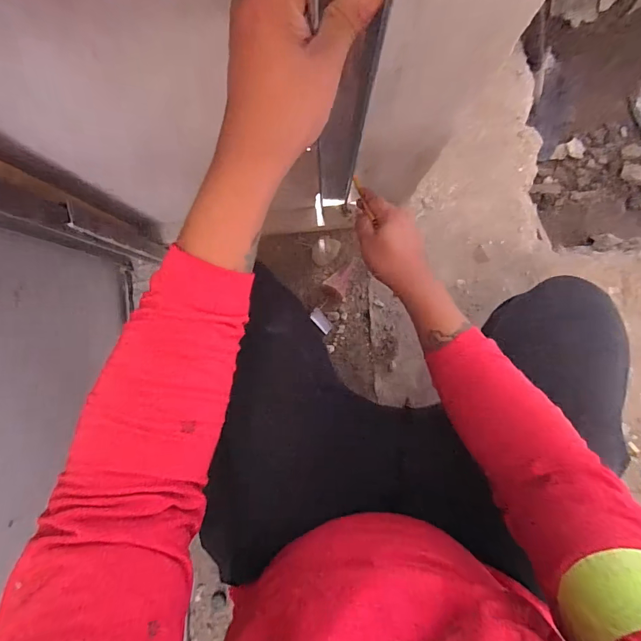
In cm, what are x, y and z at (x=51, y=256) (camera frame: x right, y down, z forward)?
(-36.9, -8.8, 52.9)

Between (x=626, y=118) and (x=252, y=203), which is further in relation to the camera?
(x=626, y=118)

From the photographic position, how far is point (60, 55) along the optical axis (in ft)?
0.98

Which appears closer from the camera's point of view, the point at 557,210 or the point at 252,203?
the point at 252,203

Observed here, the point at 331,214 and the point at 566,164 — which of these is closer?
the point at 331,214

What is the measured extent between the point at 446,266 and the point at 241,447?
552mm

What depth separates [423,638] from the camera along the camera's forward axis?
23.5cm

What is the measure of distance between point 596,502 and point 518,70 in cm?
81.1

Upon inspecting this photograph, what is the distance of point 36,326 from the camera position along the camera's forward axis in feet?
1.66

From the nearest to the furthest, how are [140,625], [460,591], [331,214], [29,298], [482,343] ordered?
[140,625]
[460,591]
[482,343]
[29,298]
[331,214]

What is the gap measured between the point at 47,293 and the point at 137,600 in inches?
17.71

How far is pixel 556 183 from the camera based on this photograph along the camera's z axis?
3.727 feet

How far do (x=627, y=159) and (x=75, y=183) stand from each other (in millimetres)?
1434

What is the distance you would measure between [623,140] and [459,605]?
4.631ft

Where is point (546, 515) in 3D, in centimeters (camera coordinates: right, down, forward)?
(17.9, 15.5, 30.5)

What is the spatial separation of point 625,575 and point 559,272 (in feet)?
2.11

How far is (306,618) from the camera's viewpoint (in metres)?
0.24

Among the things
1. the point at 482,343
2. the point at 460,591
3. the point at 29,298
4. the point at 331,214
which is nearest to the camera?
the point at 460,591

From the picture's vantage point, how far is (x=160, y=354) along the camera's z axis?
0.779 ft

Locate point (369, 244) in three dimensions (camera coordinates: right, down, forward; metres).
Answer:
(0.059, -0.092, 0.465)

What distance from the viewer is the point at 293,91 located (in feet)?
0.73

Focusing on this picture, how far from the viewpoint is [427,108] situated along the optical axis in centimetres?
42.3

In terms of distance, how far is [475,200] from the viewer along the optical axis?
783 millimetres
